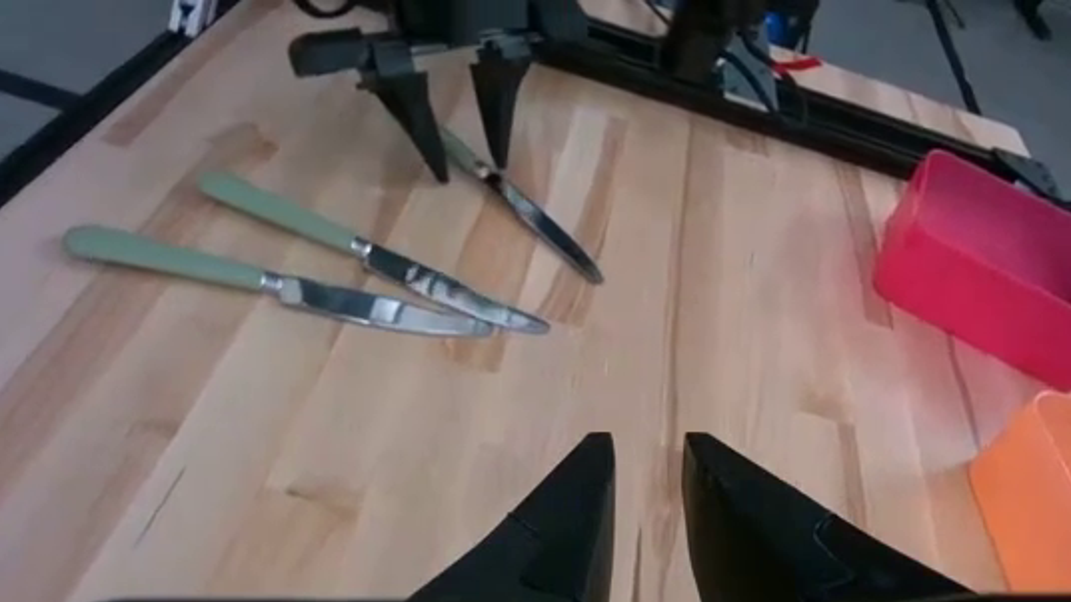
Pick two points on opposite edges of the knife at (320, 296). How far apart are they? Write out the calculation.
True span ≈ 21.8 cm
Edge pixels: (67, 235), (481, 335)
Span in pixels = √((481 − 67)² + (335 − 235)²) = 426 px
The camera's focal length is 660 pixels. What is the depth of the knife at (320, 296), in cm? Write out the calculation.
Depth = focal length × true span ÷ span in pixels = 660 × 21.8 ÷ 426 = 33.8 cm
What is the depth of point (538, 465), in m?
0.334
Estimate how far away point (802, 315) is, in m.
0.456
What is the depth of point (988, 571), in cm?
36.6
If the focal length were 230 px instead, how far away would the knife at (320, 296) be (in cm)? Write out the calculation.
Depth = focal length × true span ÷ span in pixels = 230 × 21.8 ÷ 426 = 11.8 cm
